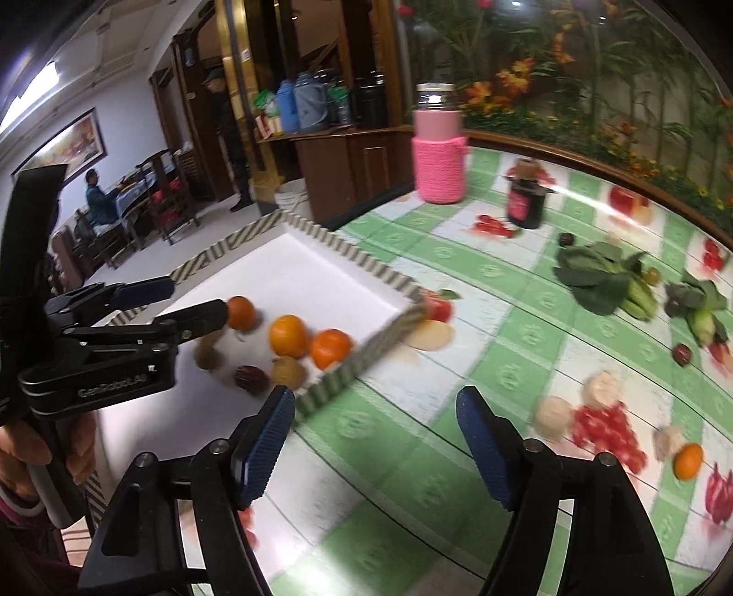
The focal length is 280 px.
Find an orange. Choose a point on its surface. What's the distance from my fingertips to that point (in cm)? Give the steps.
Where the fingertips would meet: pixel (376, 393), depth ≈ 12.9 cm
Orange: pixel (288, 333), depth ≈ 20.0 cm
Ahead = object depth - fingertip depth = 20.0 - 12.9 = 7.1 cm
Right of the fingertips ≈ -6.3 cm
Down from the fingertips ≈ -2.3 cm
Distance = √(ahead² + right² + down²) = √(7.1² + (-6.3)² + (-2.3)²) = 9.8 cm
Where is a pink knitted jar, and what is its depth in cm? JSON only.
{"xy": [436, 160], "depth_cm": 34.6}
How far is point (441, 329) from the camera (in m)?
0.229
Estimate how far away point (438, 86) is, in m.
0.276
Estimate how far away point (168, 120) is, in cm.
252.7
